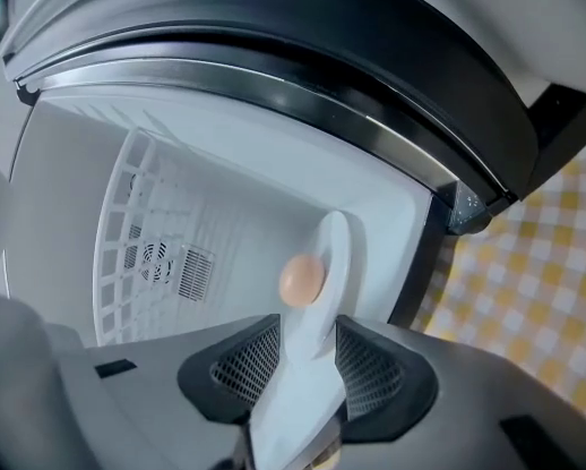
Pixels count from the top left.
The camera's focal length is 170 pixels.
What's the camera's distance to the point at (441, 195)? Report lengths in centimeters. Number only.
7.7
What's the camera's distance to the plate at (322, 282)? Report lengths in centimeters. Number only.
14.2
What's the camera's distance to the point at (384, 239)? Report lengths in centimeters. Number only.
9.4
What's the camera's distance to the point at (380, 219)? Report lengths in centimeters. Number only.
9.8
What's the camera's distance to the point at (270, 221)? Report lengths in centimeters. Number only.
27.1
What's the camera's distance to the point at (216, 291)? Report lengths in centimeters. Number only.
27.9
